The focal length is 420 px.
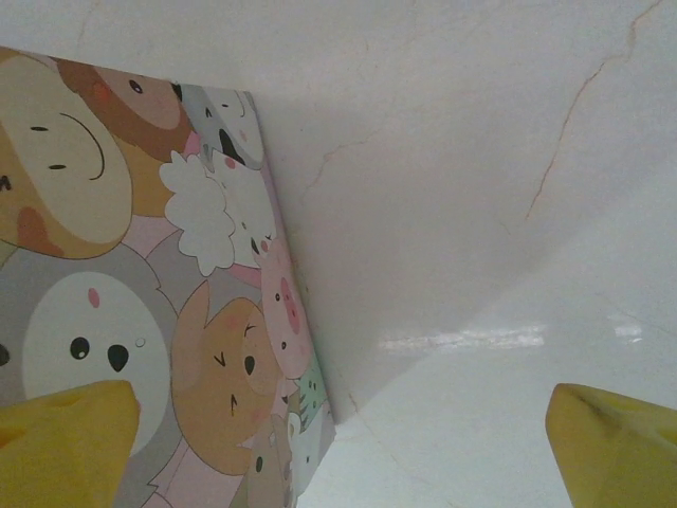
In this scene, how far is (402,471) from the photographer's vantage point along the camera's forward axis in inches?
10.02

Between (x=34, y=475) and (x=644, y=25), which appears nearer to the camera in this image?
(x=34, y=475)

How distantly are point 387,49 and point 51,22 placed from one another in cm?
20.6

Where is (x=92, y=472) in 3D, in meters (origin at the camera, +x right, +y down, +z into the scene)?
(-0.047, 0.042, 0.080)

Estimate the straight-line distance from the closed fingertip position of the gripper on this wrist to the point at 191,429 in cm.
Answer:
6.2

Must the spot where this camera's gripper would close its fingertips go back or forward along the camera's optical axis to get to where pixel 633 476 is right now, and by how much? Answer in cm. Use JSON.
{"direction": "back", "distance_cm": 2.5}

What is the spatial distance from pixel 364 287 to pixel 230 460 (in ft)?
0.376

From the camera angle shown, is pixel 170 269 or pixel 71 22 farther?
pixel 71 22

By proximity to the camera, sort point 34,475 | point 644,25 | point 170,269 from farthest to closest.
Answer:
point 644,25 > point 170,269 > point 34,475

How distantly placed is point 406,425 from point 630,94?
20.0 cm

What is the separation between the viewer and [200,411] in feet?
0.440

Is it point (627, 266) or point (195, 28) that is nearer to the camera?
point (627, 266)

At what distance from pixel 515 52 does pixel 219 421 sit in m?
0.190

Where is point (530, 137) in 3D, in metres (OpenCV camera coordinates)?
(0.087, -0.052, 0.185)

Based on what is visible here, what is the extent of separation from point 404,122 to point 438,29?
0.042m

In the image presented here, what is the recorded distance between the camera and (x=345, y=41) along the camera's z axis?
0.651 feet

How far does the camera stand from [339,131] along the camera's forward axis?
21.1cm

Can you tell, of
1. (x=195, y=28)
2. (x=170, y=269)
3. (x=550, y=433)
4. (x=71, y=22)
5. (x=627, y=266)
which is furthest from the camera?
(x=71, y=22)

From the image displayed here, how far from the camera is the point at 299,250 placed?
236 mm

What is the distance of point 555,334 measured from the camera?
205 mm

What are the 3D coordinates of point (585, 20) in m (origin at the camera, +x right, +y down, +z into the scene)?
(0.101, -0.095, 0.168)

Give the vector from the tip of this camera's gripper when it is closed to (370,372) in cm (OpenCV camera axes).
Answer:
(1.9, 3.5, 14.9)

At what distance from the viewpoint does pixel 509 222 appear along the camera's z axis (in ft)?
0.648

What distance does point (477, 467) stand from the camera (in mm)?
238

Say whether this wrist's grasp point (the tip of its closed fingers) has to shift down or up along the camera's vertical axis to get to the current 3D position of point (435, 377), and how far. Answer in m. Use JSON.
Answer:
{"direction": "down", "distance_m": 0.035}

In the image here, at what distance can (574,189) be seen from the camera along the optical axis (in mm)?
185
